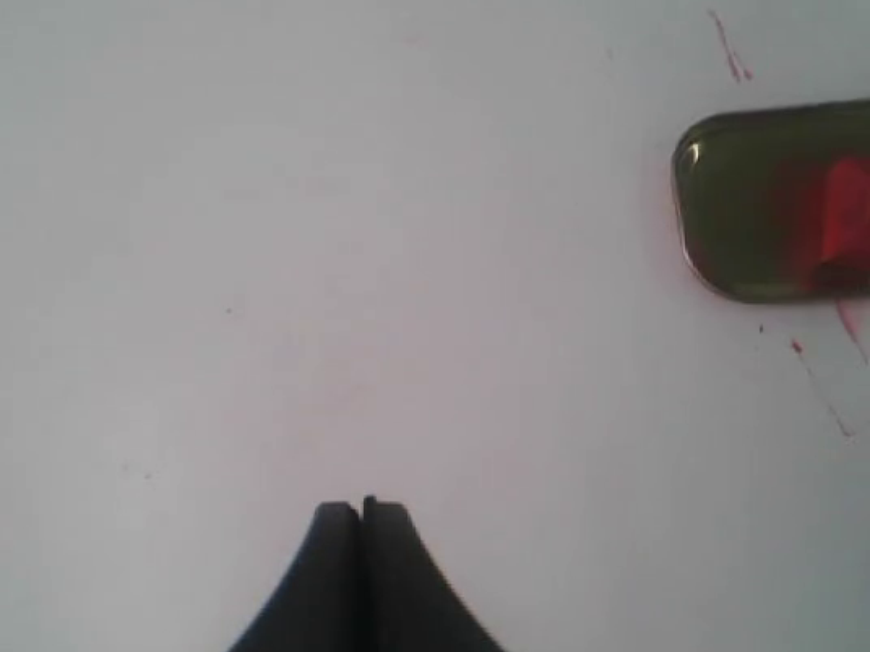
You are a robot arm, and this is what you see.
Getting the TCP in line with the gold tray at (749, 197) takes seventeen centimetres to the right and one centimetre up.
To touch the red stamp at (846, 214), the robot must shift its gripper twenty centimetres to the right, one centimetre up and twenty-three centimetres forward.
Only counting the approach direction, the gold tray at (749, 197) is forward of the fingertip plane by twenty-four centimetres.
